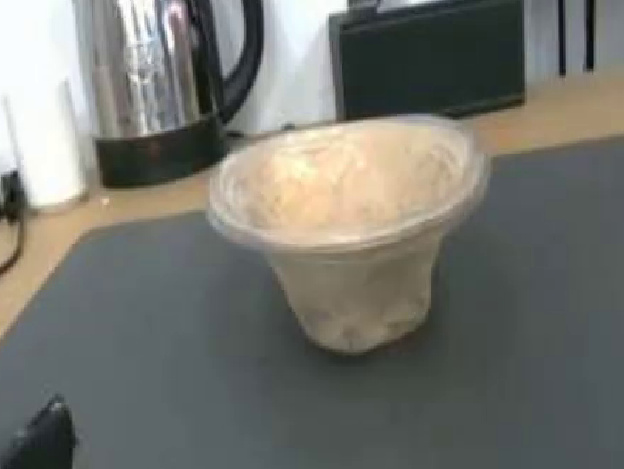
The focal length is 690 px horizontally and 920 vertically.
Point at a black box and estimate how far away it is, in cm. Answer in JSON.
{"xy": [448, 57], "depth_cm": 73.2}
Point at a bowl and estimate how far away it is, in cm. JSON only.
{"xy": [359, 271], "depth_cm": 31.2}
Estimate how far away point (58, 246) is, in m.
0.611
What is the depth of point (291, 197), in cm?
44.8
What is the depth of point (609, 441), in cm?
25.9
